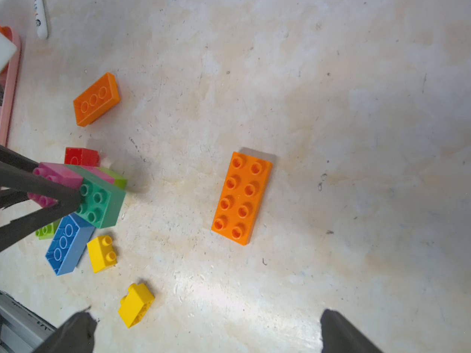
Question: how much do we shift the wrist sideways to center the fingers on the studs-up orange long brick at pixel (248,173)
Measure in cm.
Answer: Right 3.0 centimetres.

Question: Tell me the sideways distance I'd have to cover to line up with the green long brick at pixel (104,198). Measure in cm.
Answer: Left 8.4 centimetres.

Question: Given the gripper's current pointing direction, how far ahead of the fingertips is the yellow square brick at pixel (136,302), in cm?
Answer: 9.5 centimetres.

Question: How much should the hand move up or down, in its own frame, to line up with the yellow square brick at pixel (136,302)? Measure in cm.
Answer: Down 11.5 centimetres.

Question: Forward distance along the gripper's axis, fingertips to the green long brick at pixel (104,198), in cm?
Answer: 10.8 centimetres.

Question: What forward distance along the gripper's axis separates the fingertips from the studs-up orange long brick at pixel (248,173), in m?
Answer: 0.111 metres.

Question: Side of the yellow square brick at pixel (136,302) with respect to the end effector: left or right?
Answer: Left.

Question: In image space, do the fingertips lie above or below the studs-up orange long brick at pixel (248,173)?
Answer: Below.

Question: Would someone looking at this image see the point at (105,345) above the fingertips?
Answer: No.

